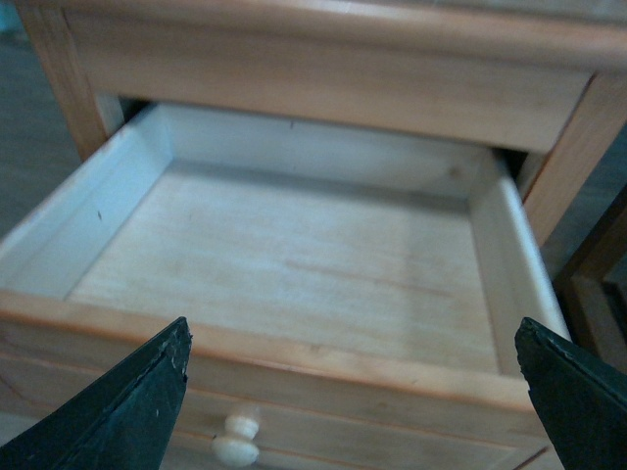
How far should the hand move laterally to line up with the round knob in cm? left 4.8
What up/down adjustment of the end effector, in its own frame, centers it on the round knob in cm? down 12.2
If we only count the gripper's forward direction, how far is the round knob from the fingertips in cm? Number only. 4.1
